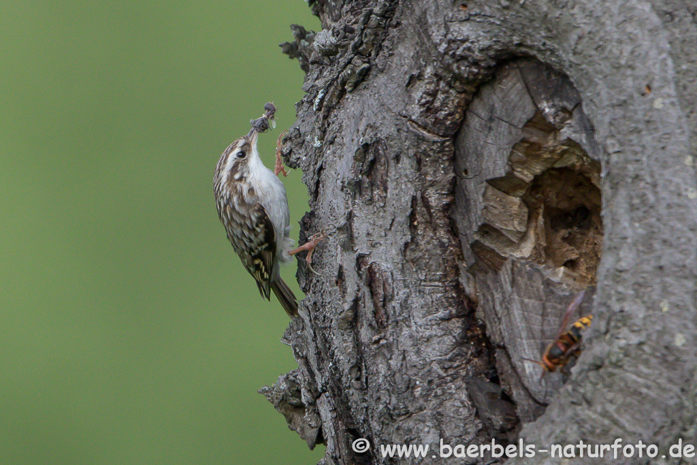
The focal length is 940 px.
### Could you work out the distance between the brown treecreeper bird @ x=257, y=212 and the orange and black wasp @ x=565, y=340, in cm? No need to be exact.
28 centimeters.

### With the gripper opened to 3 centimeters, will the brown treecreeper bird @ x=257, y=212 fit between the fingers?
No.

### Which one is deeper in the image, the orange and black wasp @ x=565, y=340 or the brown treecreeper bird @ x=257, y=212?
The brown treecreeper bird.

